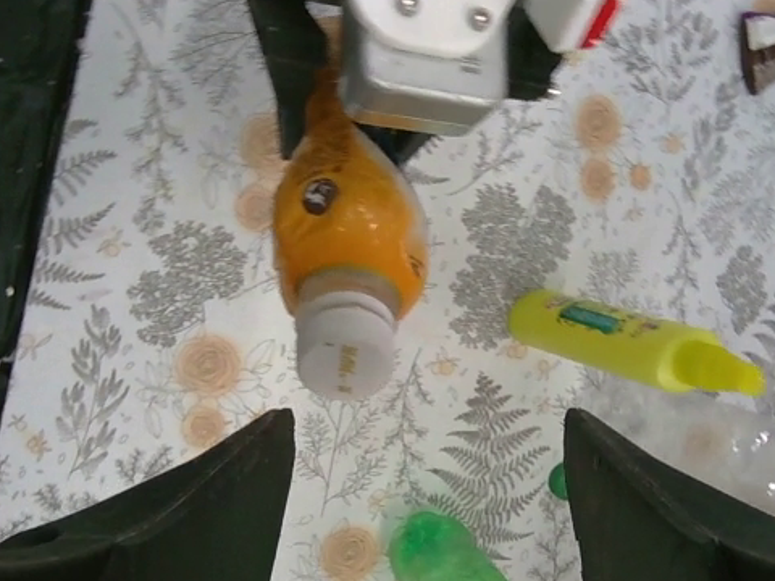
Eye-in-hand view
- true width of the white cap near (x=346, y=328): 28 mm
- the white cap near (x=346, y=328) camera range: 183 mm
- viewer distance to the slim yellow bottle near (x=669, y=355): 321 mm
